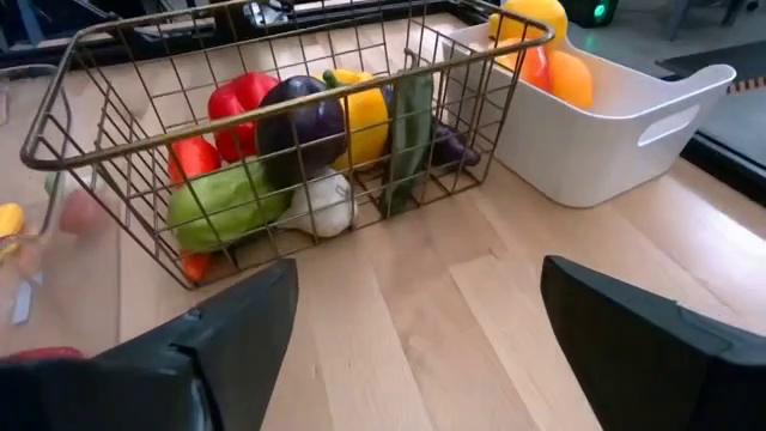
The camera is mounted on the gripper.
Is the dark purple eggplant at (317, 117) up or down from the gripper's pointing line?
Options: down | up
up
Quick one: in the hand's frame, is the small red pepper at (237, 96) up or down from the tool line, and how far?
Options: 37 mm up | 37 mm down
37 mm up
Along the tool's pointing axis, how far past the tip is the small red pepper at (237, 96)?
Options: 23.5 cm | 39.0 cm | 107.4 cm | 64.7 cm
23.5 cm
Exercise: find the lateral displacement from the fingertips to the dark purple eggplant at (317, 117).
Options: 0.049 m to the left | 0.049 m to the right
0.049 m to the left
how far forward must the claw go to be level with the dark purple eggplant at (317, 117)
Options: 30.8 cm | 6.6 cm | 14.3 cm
14.3 cm
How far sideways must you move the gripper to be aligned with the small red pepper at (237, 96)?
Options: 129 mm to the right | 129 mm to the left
129 mm to the left
